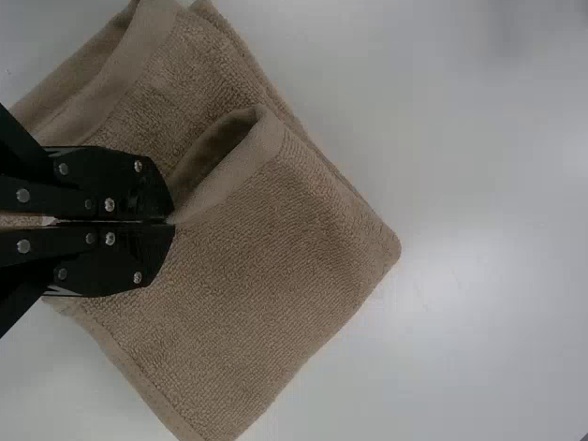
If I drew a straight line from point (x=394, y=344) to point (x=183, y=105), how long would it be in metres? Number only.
0.250
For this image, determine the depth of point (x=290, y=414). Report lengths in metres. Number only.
0.286
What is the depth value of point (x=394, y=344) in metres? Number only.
0.313
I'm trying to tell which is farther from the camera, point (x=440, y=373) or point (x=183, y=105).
point (x=440, y=373)
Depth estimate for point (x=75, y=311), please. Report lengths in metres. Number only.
0.209
